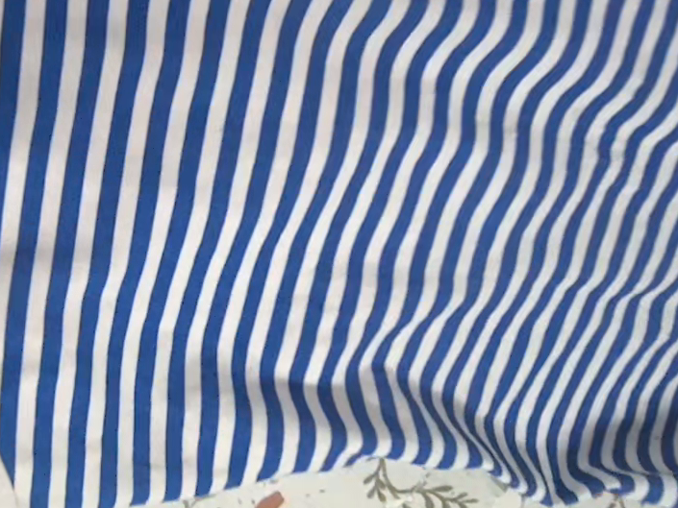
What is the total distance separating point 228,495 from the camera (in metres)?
0.208

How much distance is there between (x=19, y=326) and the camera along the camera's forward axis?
0.506 ft

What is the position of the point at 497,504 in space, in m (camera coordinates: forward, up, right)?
(0.264, -0.083, 0.051)

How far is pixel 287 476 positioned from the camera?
21.6 cm

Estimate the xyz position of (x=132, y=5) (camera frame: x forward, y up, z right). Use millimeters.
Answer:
(143, 55, -47)

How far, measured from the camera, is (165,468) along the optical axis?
0.189m

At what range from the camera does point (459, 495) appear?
0.254m

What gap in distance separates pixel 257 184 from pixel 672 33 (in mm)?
126

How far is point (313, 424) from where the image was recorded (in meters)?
0.204

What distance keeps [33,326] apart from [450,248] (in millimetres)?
124

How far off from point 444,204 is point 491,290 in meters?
0.034

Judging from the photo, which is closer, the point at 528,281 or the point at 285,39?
the point at 285,39

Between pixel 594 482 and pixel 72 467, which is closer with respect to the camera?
pixel 72 467

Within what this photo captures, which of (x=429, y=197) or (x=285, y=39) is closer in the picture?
(x=285, y=39)

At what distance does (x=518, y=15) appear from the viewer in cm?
19.5

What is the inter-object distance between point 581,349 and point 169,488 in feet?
0.469

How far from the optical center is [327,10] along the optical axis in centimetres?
16.8
